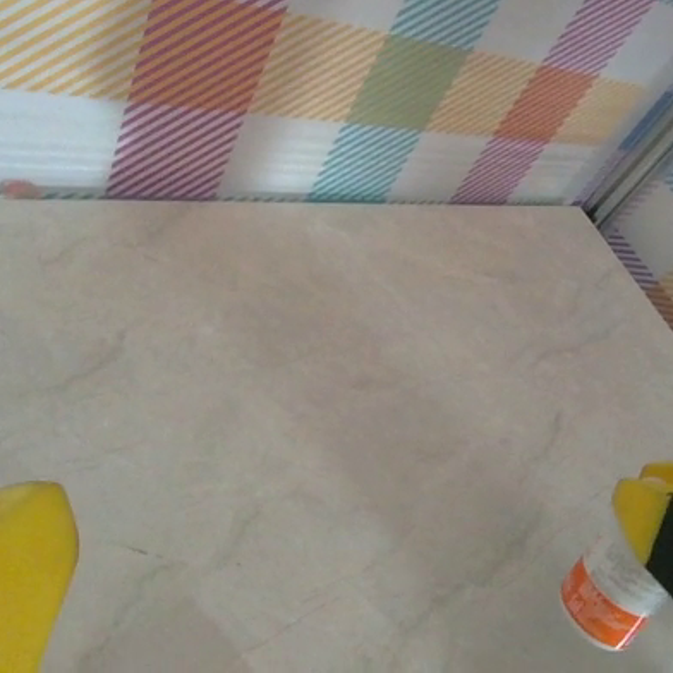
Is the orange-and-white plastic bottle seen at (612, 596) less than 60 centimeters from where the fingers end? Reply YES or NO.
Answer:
YES
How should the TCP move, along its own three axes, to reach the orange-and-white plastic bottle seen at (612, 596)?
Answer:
right by 9.9 centimeters, down by 21.7 centimeters, forward by 15.4 centimeters
